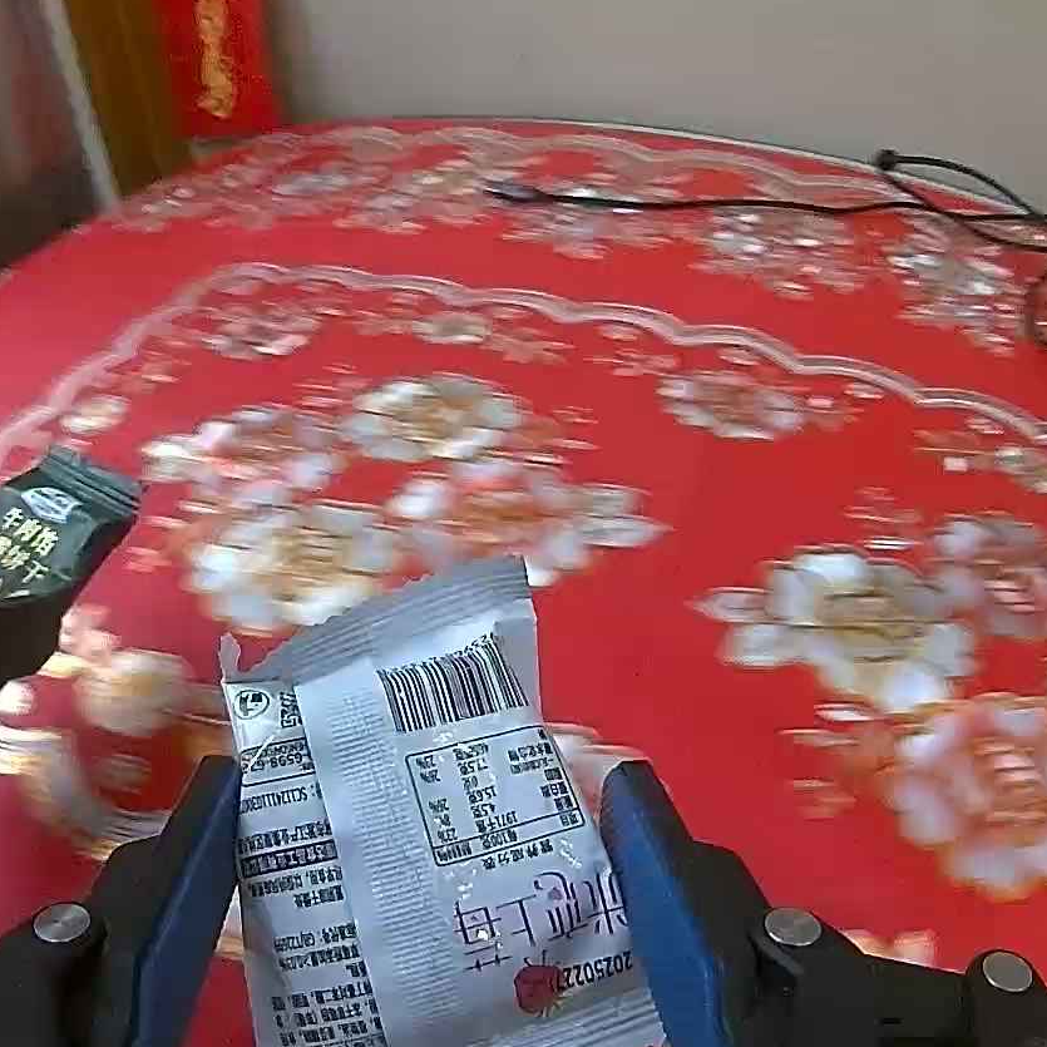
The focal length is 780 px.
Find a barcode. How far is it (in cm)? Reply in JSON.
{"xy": [457, 686], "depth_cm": 11.8}
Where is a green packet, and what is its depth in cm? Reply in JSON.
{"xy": [67, 512], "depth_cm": 17.9}
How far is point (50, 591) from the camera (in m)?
0.165
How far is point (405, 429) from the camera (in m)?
0.262
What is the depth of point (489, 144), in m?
0.496
